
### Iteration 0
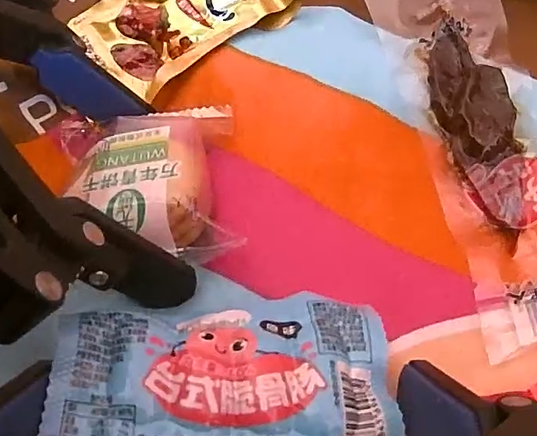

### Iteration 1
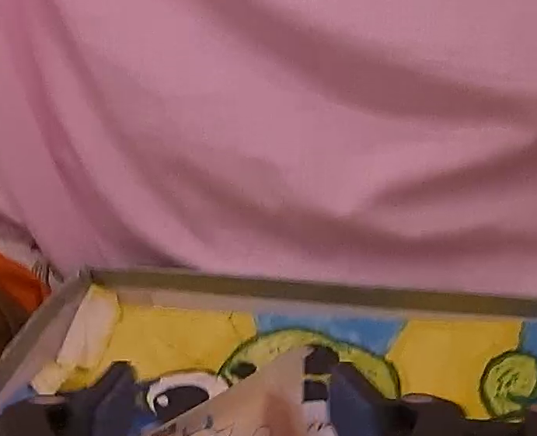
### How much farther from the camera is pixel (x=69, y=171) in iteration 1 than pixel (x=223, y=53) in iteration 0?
14.0cm.

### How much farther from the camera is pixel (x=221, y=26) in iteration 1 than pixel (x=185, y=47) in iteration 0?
9.8cm.

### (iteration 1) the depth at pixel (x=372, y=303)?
Roughly 32.4cm.

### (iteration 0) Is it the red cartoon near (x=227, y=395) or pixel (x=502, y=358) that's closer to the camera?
The red cartoon near (x=227, y=395).

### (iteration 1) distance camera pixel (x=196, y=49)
Roughly 33.4cm.

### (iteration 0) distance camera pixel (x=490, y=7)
Roughly 19.9cm.

